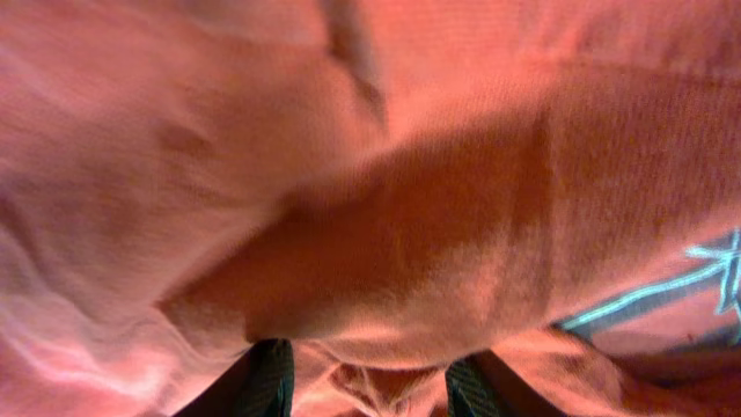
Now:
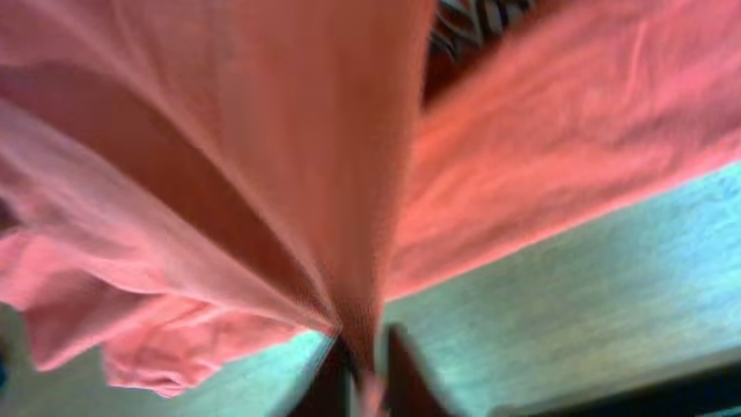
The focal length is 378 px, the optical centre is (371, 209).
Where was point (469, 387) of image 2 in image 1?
out of view
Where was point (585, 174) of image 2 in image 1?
out of view
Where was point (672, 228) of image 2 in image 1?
out of view
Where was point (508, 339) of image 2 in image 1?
out of view
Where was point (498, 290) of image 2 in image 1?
out of view
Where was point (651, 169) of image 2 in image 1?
out of view
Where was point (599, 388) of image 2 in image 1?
out of view
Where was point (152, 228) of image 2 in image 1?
out of view
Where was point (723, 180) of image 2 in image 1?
out of view
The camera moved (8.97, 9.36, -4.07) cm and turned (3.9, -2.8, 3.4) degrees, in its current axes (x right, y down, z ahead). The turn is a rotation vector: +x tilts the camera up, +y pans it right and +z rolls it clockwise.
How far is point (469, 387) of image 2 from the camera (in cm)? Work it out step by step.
Same point in image 1: out of view, so can't triangulate
Depth ≈ 25.5 cm
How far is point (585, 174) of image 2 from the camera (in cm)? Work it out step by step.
Same point in image 1: out of view, so can't triangulate
Depth ≈ 14.9 cm
